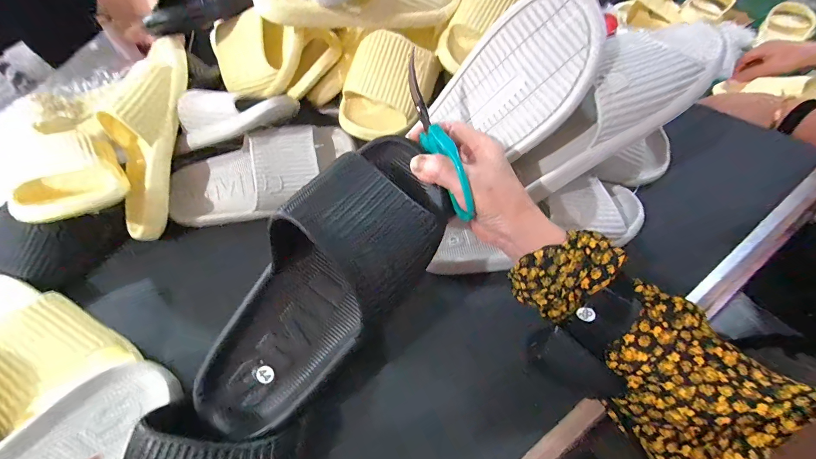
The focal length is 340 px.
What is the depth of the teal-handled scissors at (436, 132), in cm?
29.5
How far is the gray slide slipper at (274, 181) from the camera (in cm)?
44.9
